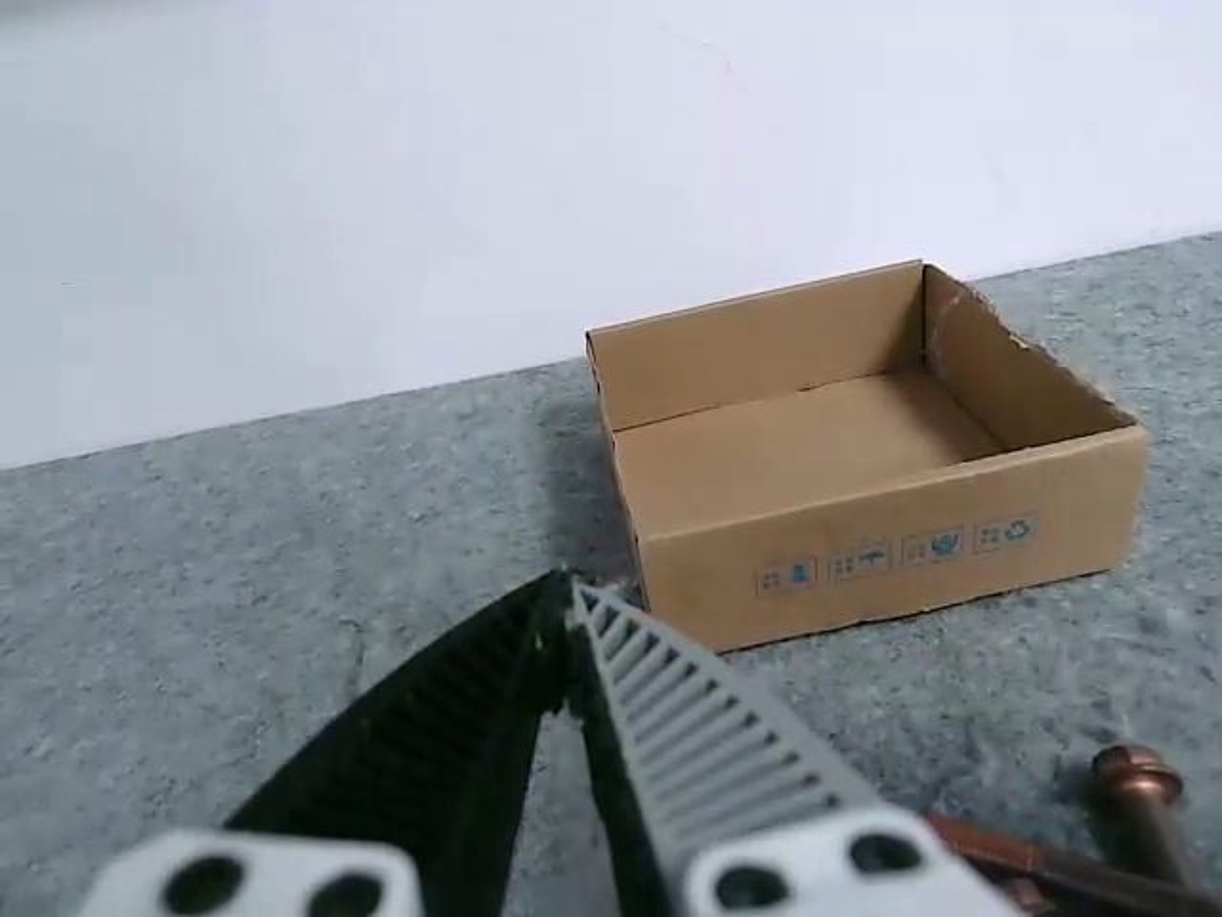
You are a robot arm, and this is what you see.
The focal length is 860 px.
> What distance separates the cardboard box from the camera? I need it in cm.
about 35.6cm
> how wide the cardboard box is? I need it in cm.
about 17.3cm
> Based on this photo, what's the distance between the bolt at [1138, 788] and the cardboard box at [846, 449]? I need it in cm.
about 17.1cm
